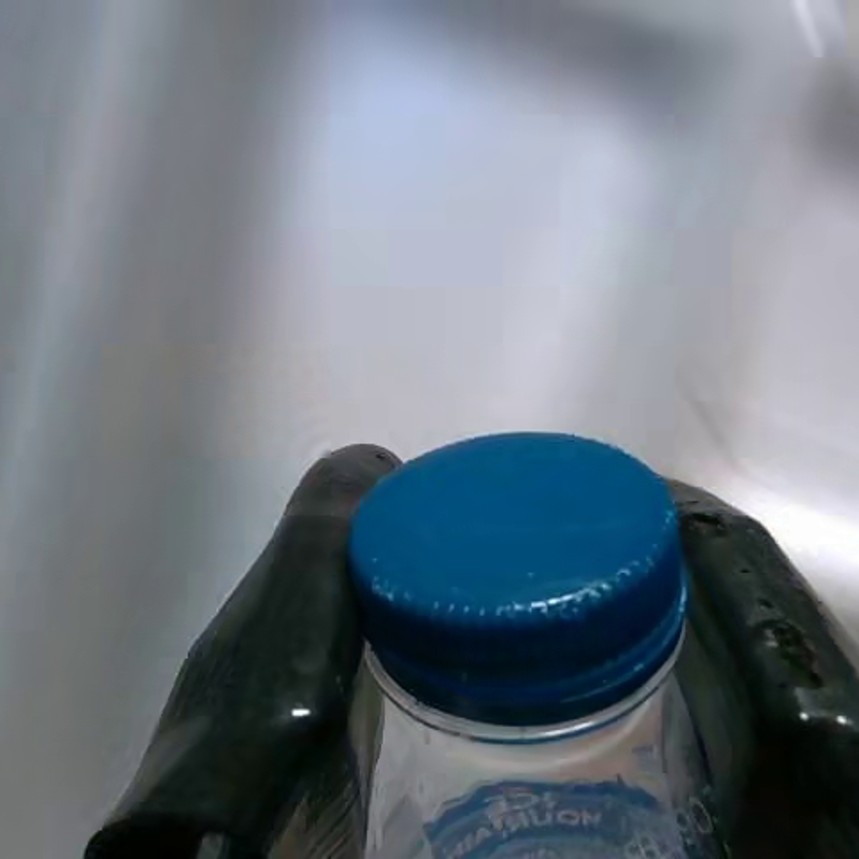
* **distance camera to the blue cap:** 6.2 centimetres
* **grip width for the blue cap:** 2.9 centimetres
